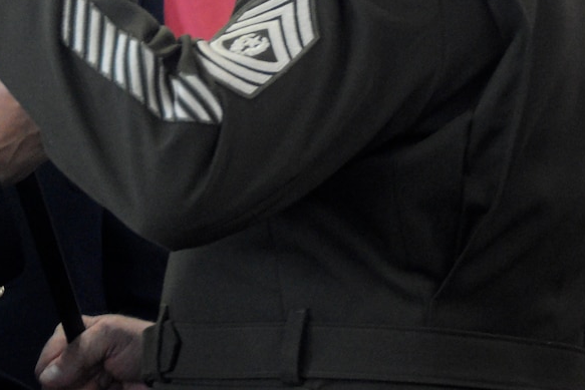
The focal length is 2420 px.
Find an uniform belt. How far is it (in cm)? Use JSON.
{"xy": [362, 357], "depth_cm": 149.4}
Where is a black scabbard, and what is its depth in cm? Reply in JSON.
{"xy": [75, 327], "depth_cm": 178.8}
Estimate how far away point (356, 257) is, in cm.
151.5
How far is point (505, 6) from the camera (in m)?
1.525
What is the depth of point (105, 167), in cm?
146.9
